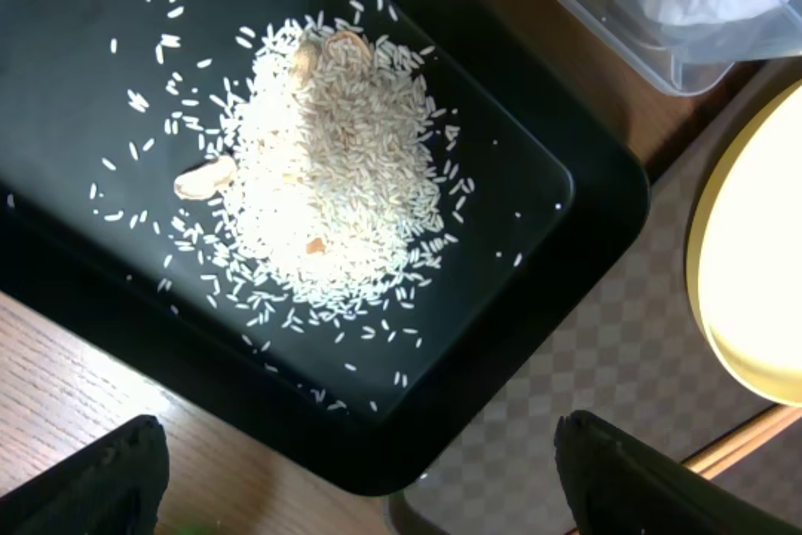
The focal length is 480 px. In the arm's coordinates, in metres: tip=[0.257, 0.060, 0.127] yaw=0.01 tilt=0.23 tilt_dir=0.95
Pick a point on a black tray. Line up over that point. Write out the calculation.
Black tray: pixel (20, 118)
Where the gripper would land: (318, 264)
Error right in the image ≈ -0.119 m
Error up in the image ≈ 0.063 m
Image right, in the arm's axes = (cos(yaw), sin(yaw)) = (cos(0.01), sin(0.01)) = (1.000, 0.010)
Image up, in the arm's axes = (-sin(yaw), cos(yaw)) = (-0.010, 1.000)
Move = error right * image right + error up * image up = -0.119 * (1.000, 0.010) + 0.063 * (-0.010, 1.000) = (-0.120, 0.062) m
Goal = tip + move = (0.257, 0.060) + (-0.120, 0.062) = (0.137, 0.122) m
Length of the move = sqrt((-0.120)^2 + 0.062^2) = 0.135 m
Lined up already (within 0.02 m)? 0.135 >= 0.02, so no
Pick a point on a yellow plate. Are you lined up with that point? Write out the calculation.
Yellow plate: pixel (759, 237)
Where the gripper would land: (318, 264)
Error right in the image ≈ 0.225 m
Error up in the image ≈ 0.010 m
Image right, in the arm's axes = (cos(yaw), sin(yaw)) = (cos(0.01), sin(0.01)) = (1.000, 0.010)
Image up, in the arm's axes = (-sin(yaw), cos(yaw)) = (-0.010, 1.000)
Move = error right * image right + error up * image up = 0.225 * (1.000, 0.010) + 0.010 * (-0.010, 1.000) = (0.225, 0.012) m
Goal = tip + move = (0.257, 0.060) + (0.225, 0.012) = (0.482, 0.072) m
Length of the move = sqrt(0.225^2 + 0.012^2) = 0.225 m
Lined up (within 0.02 m)? 0.225 >= 0.02, so no
